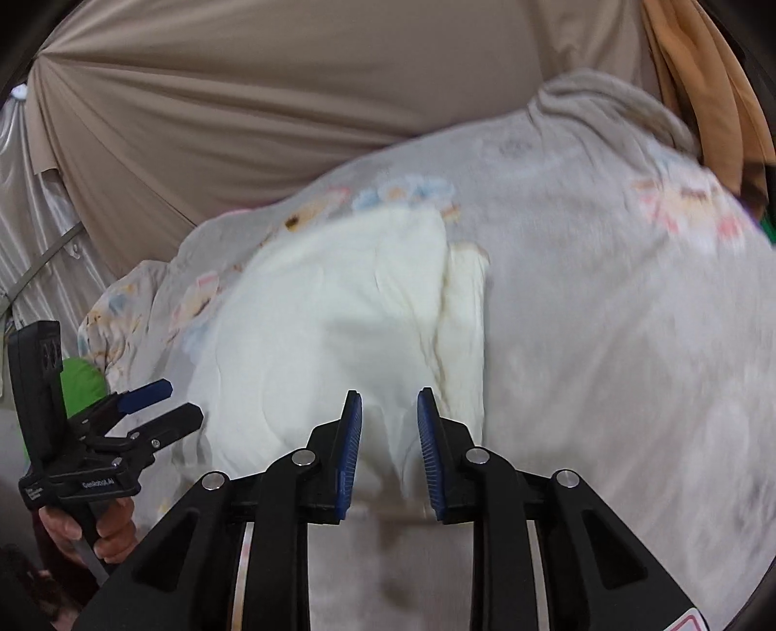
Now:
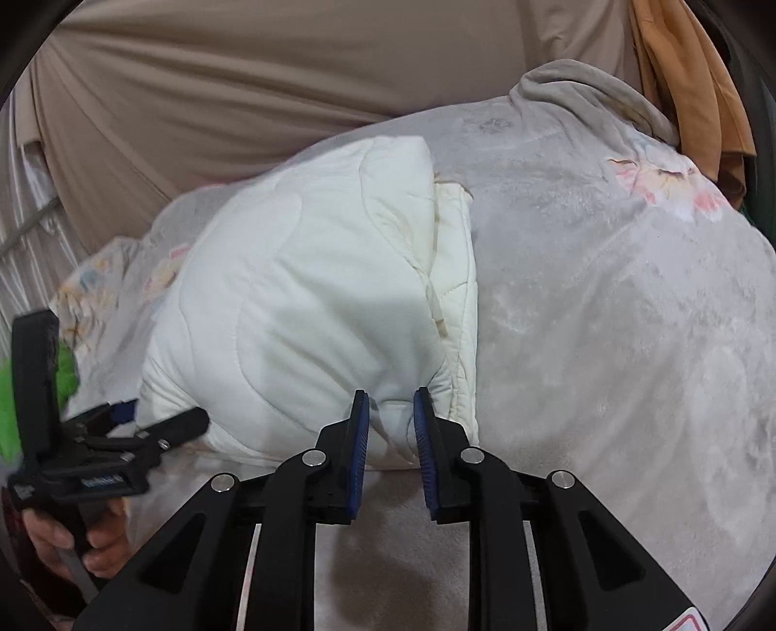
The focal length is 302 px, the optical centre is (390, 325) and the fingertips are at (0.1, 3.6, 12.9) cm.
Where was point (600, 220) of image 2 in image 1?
[620, 259]
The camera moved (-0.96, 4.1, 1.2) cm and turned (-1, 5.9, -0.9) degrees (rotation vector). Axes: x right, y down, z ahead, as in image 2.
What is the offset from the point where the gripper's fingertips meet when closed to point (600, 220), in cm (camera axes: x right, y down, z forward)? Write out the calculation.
Same point in image 1: (620, 259)
Lens distortion: too large to triangulate
Depth ≈ 23.1 cm
Right of the camera ≈ 20.7 cm
Down from the camera ≈ -10.4 cm
Offset = (right, down, depth) - fingertips = (20.7, -10.4, 23.1) - (0.1, 3.6, 12.9) = (20.6, -14.0, 10.2) cm
If I closed now, would that point be between the fingertips? no
